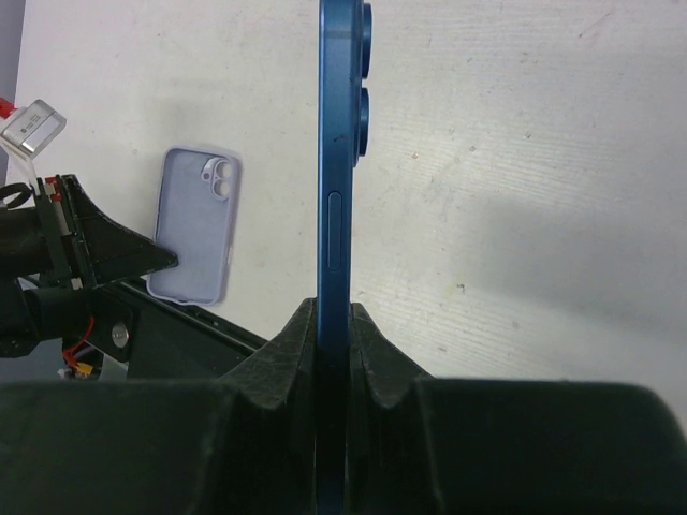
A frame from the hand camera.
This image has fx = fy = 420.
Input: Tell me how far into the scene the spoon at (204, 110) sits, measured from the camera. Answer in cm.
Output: This image doesn't seem to have a spoon in it.
Input: Estimate the camera's range to the surface at (175, 223). Answer in cm.
Output: 45.3 cm
Input: Could you estimate how far the phone at (335, 161) is from the camera, in cm?
Output: 9.4 cm
